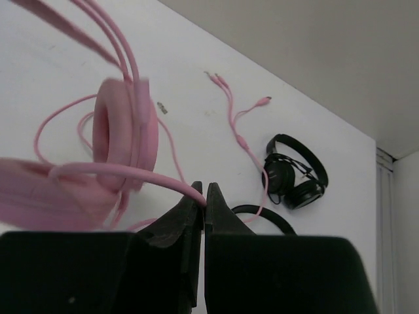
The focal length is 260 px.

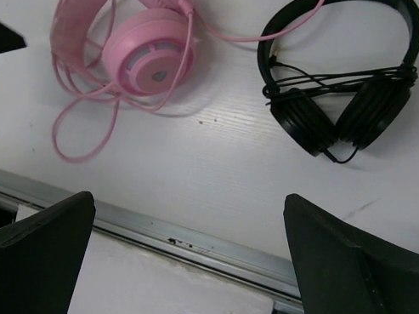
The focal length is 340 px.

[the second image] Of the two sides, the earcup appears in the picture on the left.
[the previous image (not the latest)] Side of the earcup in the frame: right.
